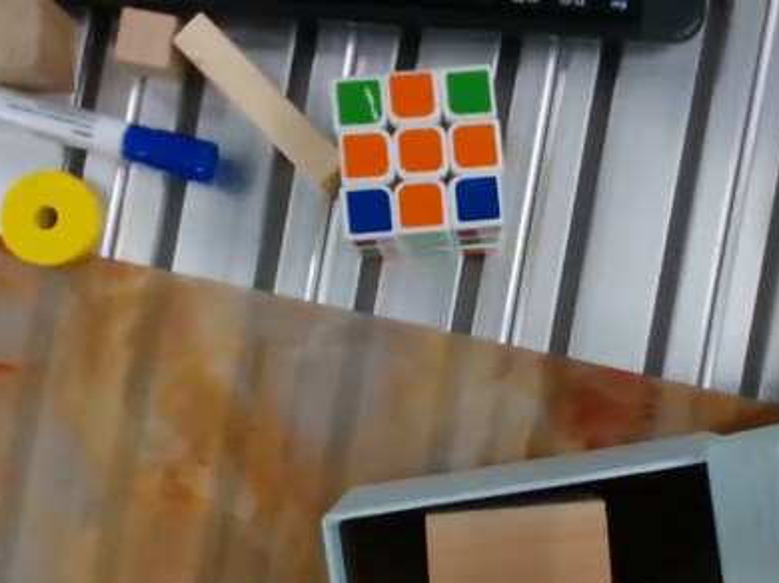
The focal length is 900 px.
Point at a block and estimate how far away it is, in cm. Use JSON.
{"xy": [516, 558], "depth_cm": 29.8}
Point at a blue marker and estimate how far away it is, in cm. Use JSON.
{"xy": [166, 150], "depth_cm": 33.7}
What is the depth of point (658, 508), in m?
0.30
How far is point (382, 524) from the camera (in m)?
0.30
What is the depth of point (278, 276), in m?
0.35
